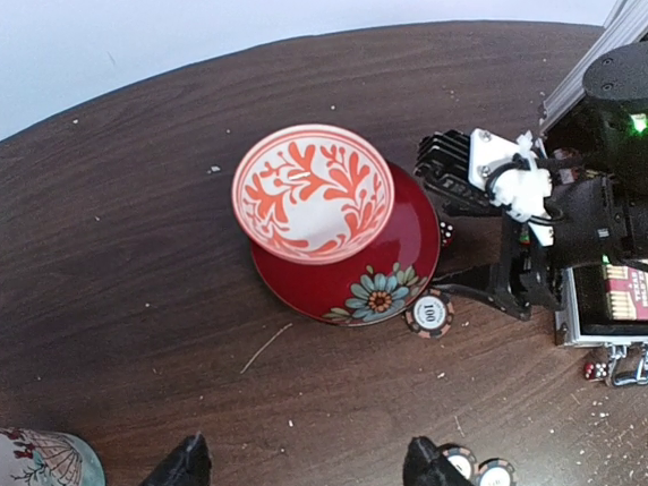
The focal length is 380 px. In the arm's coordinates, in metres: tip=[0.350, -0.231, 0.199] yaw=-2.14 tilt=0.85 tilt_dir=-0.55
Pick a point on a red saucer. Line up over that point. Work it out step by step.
Red saucer: at (364, 289)
Going straight down, the gripper lands at: (309, 434)
Offset right in the picture ≈ 0.042 m
Offset up in the picture ≈ 0.111 m
Picture right, in the arm's axes = (cos(yaw), sin(yaw)) = (cos(-2.14), sin(-2.14)) = (-0.539, -0.842)
Picture up, in the arm's axes = (-sin(yaw), cos(yaw)) = (0.842, -0.539)
Move = offset right × picture right + offset up × picture up = 0.042 × (-0.539, -0.842) + 0.111 × (0.842, -0.539) = (0.071, -0.095) m
Target = tip + move = (0.350, -0.231) + (0.071, -0.095) = (0.421, -0.326) m
Distance to move = √(0.071² + (-0.095)²) = 0.119 m
Lined up before moving (within 0.02 m)? 0.119 ≥ 0.02, so no
